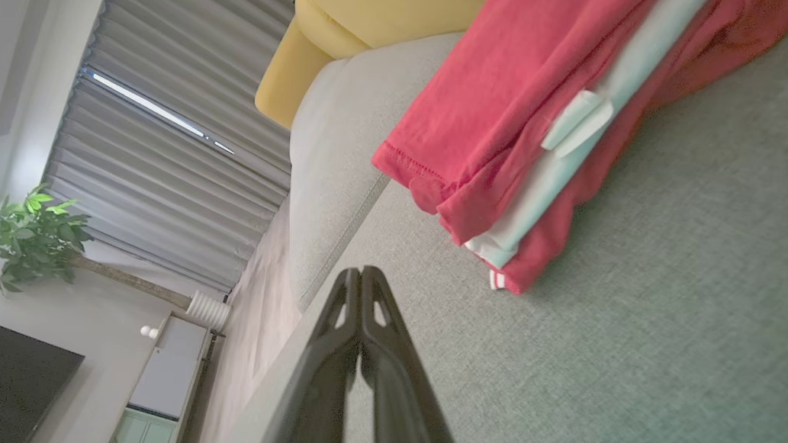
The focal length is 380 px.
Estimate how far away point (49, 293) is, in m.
2.908
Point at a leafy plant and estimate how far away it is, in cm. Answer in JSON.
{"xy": [36, 236], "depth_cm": 279.4}
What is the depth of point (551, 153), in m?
0.154
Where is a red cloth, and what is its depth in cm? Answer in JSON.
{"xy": [571, 0], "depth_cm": 16.7}
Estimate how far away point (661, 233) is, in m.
0.137
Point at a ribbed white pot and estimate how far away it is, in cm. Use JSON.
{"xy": [208, 311], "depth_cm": 334.8}
